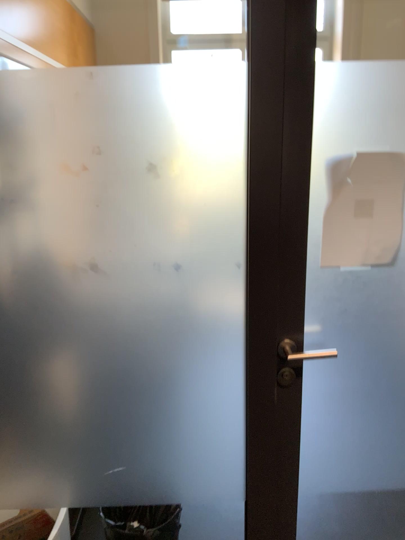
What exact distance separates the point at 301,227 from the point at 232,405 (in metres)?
0.55

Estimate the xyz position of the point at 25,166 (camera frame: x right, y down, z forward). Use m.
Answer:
(-0.43, -0.24, 1.11)

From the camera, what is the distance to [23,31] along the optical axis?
2.64 metres

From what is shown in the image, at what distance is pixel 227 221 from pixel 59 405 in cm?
71

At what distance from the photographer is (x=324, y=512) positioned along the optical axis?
6.35ft

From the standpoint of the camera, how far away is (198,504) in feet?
4.60

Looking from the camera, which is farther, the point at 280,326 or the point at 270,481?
the point at 270,481

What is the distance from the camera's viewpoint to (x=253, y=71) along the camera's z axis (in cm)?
103

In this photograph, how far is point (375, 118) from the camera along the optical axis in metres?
1.11

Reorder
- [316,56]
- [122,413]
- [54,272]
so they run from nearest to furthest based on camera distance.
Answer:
[316,56], [54,272], [122,413]

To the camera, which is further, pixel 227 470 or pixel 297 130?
pixel 227 470

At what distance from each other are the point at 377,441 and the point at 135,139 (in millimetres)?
1104

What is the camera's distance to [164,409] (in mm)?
1308

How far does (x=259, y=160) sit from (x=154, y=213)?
293mm

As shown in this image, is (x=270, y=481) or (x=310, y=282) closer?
(x=310, y=282)

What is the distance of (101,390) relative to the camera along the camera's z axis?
4.19 ft

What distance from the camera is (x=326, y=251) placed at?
1.20m

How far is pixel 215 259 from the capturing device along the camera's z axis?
118cm

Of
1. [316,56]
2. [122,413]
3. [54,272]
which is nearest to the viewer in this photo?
[316,56]

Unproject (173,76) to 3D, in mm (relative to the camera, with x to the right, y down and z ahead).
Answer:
(-67, -442, 1062)

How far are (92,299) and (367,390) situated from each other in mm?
820

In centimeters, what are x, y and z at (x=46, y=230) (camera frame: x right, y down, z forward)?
(-39, -9, 115)

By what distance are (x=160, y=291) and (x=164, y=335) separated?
13 centimetres
